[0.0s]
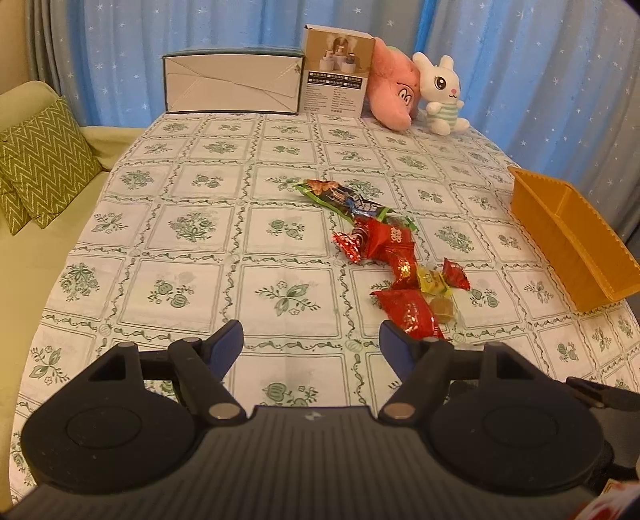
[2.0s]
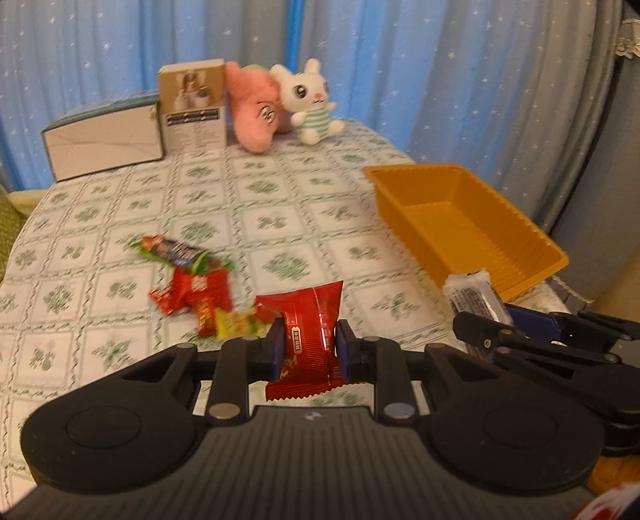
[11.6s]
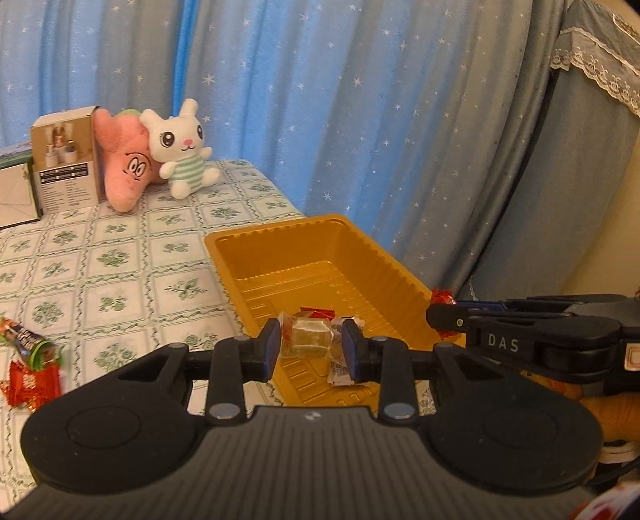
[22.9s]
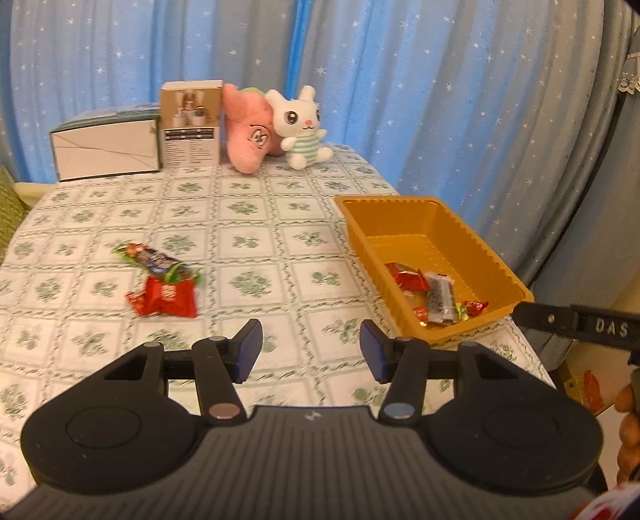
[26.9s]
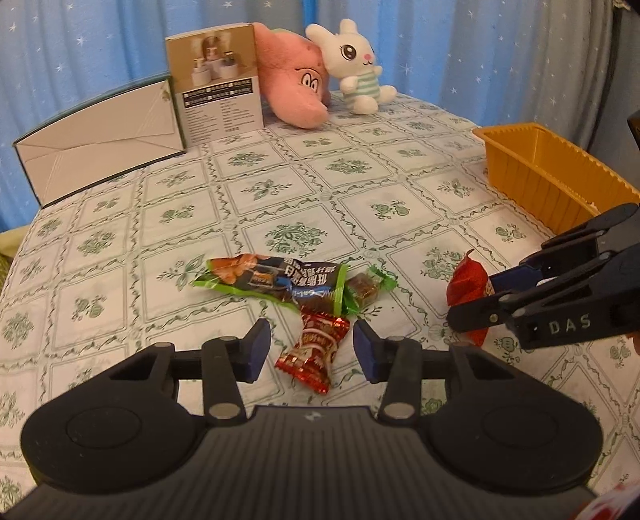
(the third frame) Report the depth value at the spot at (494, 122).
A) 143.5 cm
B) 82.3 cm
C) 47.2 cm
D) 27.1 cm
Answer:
B) 82.3 cm
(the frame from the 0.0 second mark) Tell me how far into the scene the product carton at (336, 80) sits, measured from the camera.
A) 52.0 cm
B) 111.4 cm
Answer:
A) 52.0 cm
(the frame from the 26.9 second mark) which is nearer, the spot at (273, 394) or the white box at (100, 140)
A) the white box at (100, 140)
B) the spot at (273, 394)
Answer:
B) the spot at (273, 394)
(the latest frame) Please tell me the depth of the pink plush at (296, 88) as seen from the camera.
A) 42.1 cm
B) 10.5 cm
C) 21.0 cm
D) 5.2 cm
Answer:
A) 42.1 cm
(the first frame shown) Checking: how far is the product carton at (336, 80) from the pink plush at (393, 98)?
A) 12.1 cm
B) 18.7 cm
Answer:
A) 12.1 cm
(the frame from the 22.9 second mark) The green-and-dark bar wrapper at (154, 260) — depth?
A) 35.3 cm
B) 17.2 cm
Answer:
A) 35.3 cm
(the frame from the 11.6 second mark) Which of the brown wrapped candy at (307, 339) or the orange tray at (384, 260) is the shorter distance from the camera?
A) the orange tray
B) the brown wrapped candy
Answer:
B) the brown wrapped candy
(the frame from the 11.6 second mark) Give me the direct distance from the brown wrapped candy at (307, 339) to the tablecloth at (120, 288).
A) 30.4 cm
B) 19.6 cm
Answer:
A) 30.4 cm
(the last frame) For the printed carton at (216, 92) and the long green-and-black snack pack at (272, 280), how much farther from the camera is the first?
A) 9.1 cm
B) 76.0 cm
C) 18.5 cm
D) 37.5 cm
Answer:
C) 18.5 cm
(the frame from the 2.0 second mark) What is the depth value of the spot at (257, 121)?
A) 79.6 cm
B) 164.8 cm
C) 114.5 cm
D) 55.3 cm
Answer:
D) 55.3 cm
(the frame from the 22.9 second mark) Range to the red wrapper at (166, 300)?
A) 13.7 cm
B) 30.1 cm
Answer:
B) 30.1 cm
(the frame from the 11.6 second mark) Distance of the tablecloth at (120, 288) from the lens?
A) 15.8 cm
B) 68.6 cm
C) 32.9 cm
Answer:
C) 32.9 cm
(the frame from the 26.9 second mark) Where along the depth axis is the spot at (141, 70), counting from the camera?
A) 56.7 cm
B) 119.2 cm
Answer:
A) 56.7 cm
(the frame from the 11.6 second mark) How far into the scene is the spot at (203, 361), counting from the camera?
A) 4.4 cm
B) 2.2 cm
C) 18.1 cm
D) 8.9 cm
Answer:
D) 8.9 cm
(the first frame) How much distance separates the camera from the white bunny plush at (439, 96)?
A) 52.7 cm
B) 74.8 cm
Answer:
A) 52.7 cm
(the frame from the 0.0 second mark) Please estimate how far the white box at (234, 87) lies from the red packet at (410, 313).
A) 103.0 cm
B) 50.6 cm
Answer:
B) 50.6 cm
